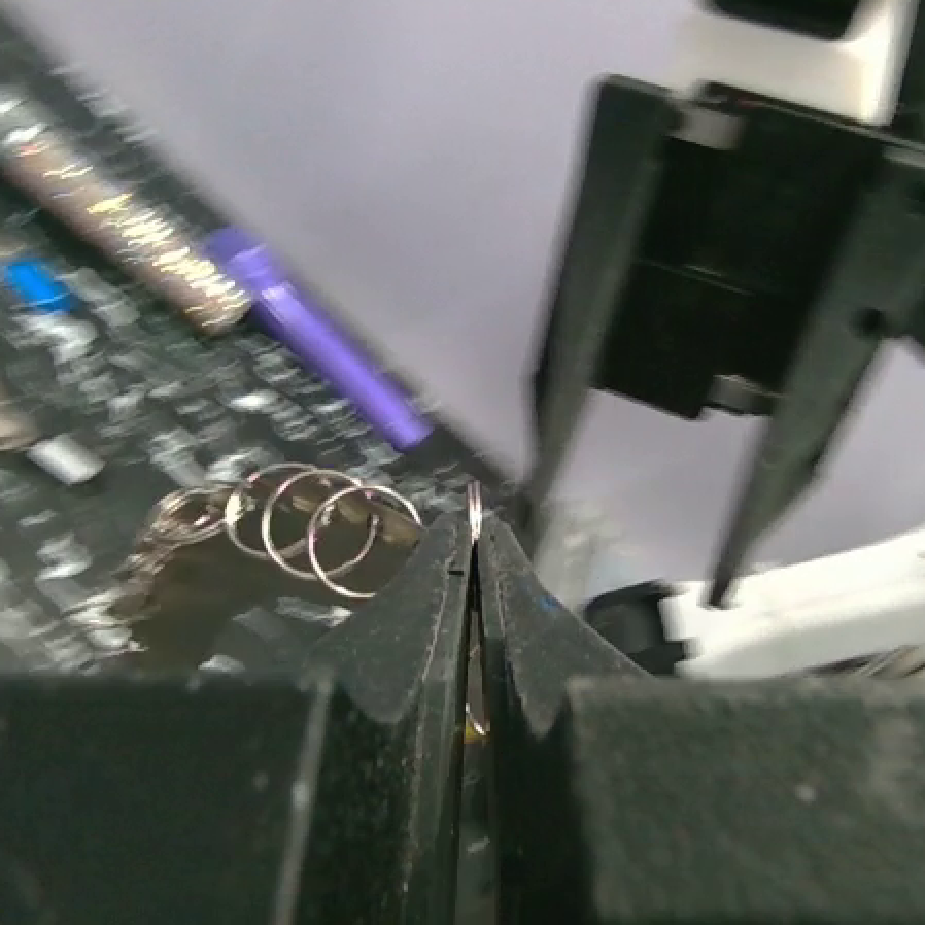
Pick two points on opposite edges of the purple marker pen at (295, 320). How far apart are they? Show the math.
Actual size ≈ 23.3 cm
Edges: (213, 234), (414, 445)
Size in pixels = √((414 - 213)² + (445 - 234)²) = 291 px
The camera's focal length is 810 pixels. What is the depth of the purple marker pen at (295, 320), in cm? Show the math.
Depth = focal length · actual size / size in pixels = 810 · 23.3 / 291 = 64.9 cm
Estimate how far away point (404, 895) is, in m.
0.061
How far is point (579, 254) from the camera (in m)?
0.217
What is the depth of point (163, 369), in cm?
55.3
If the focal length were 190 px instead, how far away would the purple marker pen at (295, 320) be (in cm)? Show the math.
Depth = focal length · actual size / size in pixels = 190 · 23.3 / 291 = 15.2 cm
